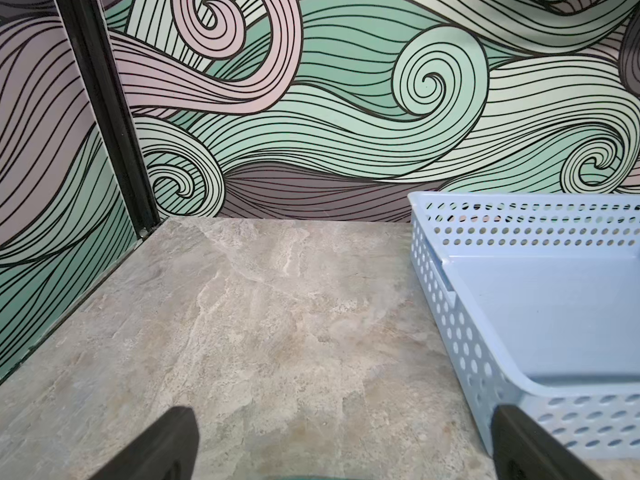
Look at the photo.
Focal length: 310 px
(1) what's the gap in depth from the surface at (193, 422) to the surface at (447, 328)
Give it in centimeters.
Solution: 16.3
(2) How far away does the surface at (438, 336) sit from the point where this was shot (centimeters)?
Solution: 28.4
(3) what's the real distance the surface at (623, 272) to the surface at (377, 130)
Give it in centimeters.
Solution: 36.9
(4) please estimate depth for the surface at (623, 272)
Give it in centimeters.
Solution: 35.9
